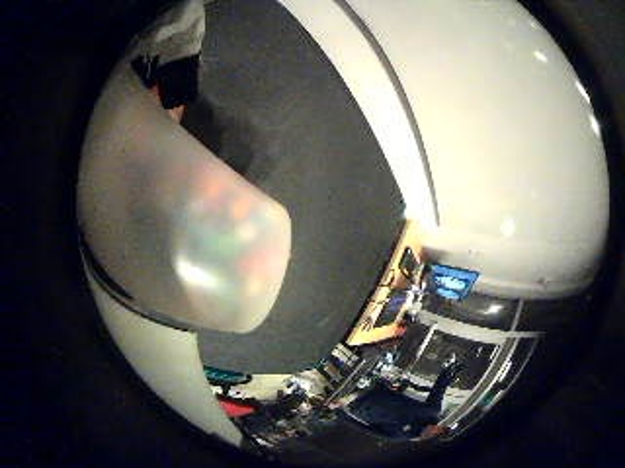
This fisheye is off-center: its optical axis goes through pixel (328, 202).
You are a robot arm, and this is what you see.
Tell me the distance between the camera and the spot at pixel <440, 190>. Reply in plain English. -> Looking through the camera, the spot at pixel <440, 190> is about 0.578 m away.
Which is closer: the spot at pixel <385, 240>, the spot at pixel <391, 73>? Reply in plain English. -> The nearer to the camera, of the spot at pixel <385, 240> and the spot at pixel <391, 73>, is the spot at pixel <391, 73>.
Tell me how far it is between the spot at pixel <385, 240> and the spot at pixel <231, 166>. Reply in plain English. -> A string stretched from the spot at pixel <385, 240> to the spot at pixel <231, 166> would measure 0.575 m.
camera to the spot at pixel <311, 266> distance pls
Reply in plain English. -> The depth of the spot at pixel <311, 266> is 0.341 m.
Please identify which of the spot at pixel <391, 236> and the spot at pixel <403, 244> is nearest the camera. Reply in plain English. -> Out of the spot at pixel <391, 236> and the spot at pixel <403, 244>, closest to the camera is the spot at pixel <391, 236>.
